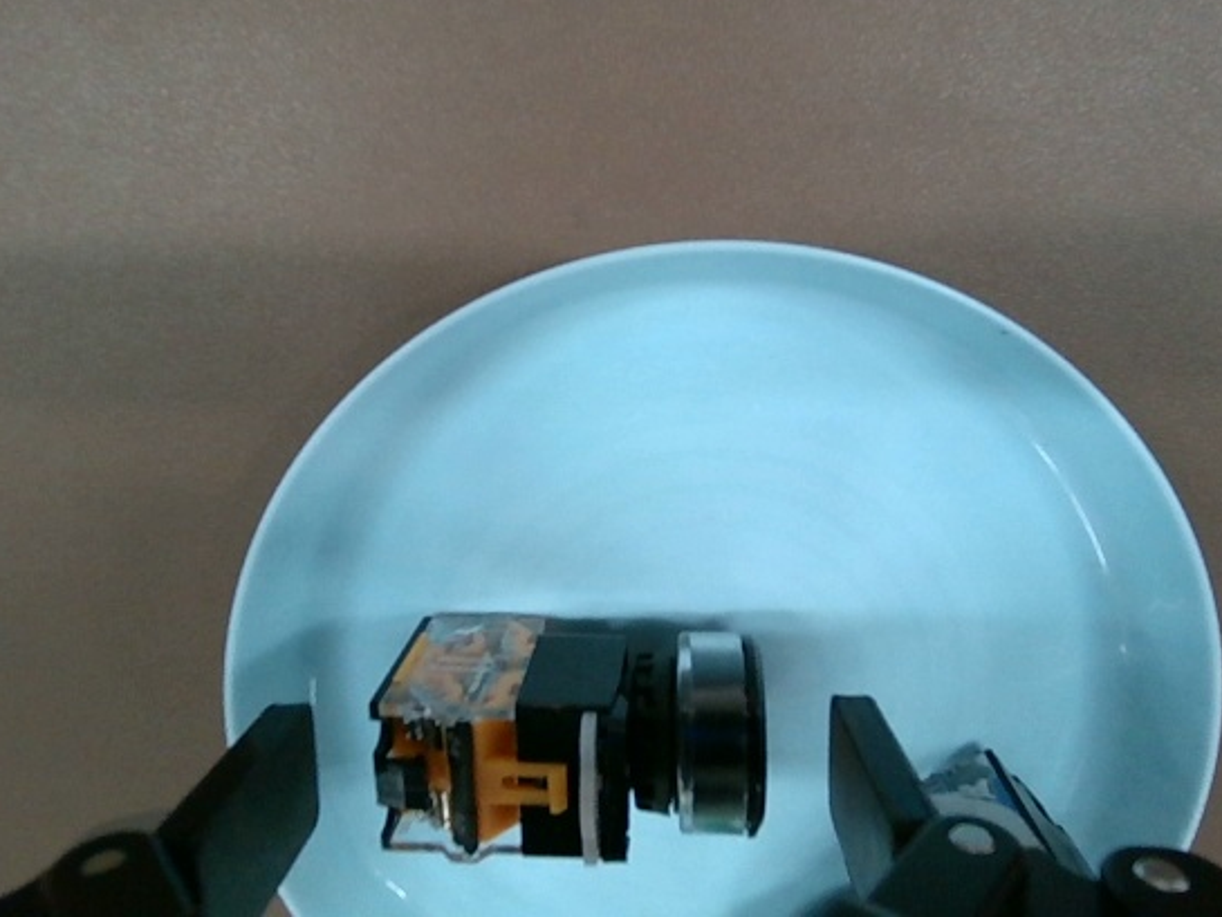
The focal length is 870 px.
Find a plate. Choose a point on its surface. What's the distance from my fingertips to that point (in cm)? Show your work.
Where the fingertips would meet: pixel (578, 716), depth ≈ 16.4 cm
Plate: pixel (801, 447), depth ≈ 16.7 cm
Ahead = object depth - fingertip depth = 16.7 - 16.4 = 0.3 cm
Right of the fingertips ≈ 4.3 cm
Down from the fingertips ≈ -5.1 cm
Distance = √(ahead² + right² + down²) = √(0.3² + 4.3² + (-5.1)²) = 6.7 cm
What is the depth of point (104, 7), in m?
0.16
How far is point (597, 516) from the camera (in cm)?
17.2
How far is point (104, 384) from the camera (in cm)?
17.1
